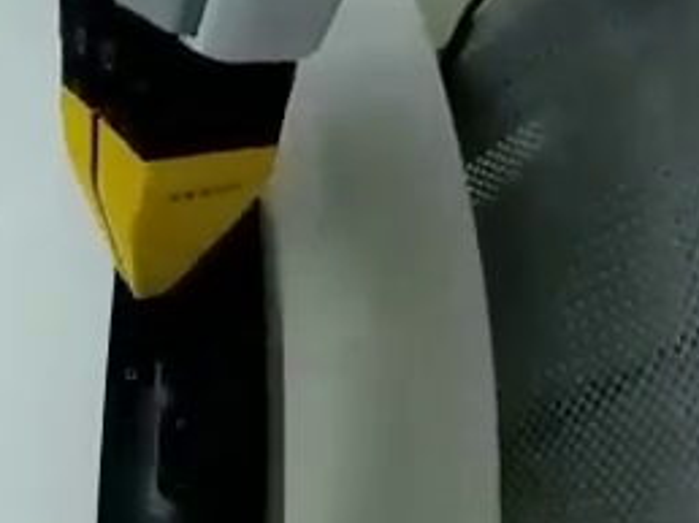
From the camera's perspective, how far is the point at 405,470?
135mm

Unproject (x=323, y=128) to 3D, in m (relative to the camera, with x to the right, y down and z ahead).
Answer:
(-0.007, -0.042, 0.181)

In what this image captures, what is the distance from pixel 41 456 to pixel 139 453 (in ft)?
0.089

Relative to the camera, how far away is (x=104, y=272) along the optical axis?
141 mm

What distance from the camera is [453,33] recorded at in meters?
0.235

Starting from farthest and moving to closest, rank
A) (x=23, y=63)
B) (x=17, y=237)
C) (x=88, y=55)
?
(x=23, y=63) → (x=17, y=237) → (x=88, y=55)

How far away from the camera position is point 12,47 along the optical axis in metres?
0.172

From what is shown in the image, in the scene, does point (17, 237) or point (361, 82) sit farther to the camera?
point (361, 82)

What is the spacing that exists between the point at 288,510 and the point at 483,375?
6.4cm

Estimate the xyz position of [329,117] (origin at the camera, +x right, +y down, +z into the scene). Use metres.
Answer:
(-0.005, -0.046, 0.184)

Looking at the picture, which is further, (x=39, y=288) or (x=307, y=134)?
(x=307, y=134)

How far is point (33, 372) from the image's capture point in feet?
0.406

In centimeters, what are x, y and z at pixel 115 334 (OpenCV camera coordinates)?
(-5.5, 1.7, 12.5)

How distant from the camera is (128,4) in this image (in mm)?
72

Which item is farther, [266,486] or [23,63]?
[23,63]

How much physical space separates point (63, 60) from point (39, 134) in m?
0.068

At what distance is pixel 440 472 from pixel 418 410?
17mm

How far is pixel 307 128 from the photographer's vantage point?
7.06 inches

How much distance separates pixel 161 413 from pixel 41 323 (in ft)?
0.141

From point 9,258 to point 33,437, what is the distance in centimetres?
5.1

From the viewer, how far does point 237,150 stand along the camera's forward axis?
0.091 metres

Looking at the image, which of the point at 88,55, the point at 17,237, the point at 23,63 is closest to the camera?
the point at 88,55

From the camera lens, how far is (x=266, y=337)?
0.447 feet
